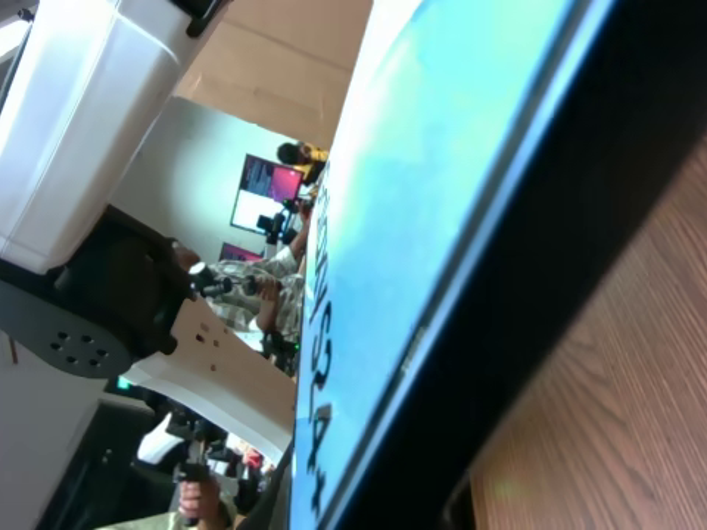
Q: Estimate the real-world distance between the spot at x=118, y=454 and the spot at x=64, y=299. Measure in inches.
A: 156.9
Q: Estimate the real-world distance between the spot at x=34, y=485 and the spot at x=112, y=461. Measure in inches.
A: 19.6
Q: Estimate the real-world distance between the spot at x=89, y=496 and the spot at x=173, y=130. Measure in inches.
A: 108.0
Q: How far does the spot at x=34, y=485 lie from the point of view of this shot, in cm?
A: 338.4
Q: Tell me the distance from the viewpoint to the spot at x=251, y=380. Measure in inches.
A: 14.3
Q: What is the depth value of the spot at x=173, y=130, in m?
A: 3.503
